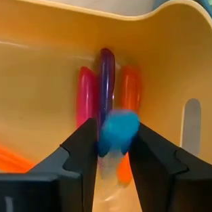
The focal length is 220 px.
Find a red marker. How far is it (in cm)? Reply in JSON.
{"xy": [85, 97], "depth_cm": 16.0}
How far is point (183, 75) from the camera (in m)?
0.132
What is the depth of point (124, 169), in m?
0.162
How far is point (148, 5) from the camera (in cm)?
19.1
